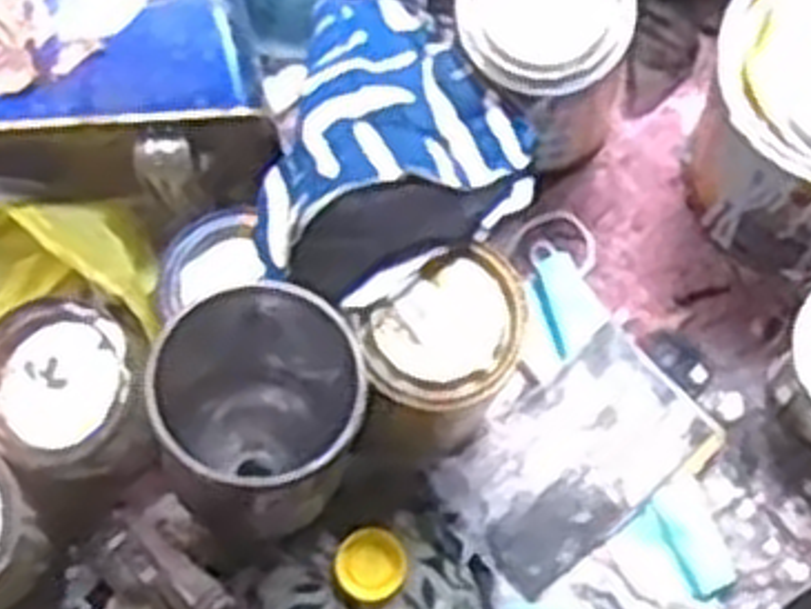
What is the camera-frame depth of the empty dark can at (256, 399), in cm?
63.8
